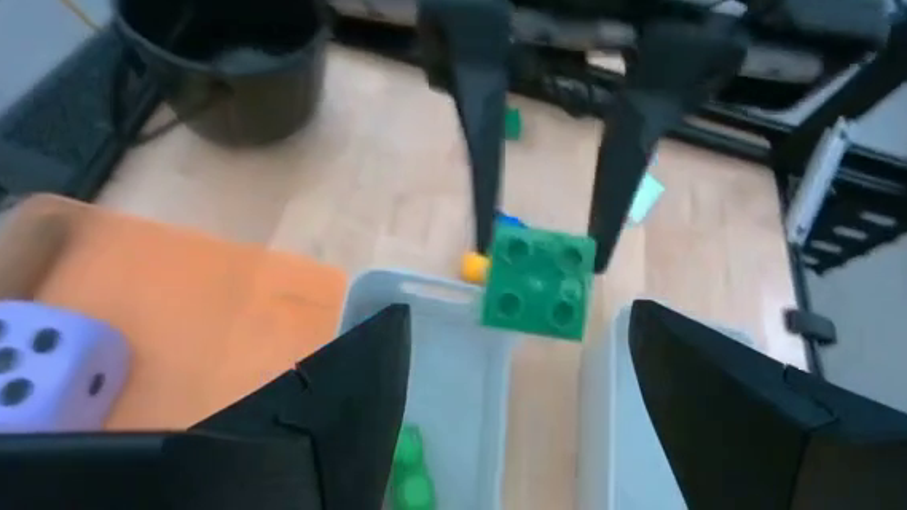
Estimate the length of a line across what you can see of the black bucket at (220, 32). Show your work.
True size ≈ 15.2 cm
Edge pixels: (125, 41), (325, 41)
Size in the image = 325 - 125 = 200 px
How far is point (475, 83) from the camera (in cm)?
16.1
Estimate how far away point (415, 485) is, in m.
0.373
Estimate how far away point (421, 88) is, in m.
0.610
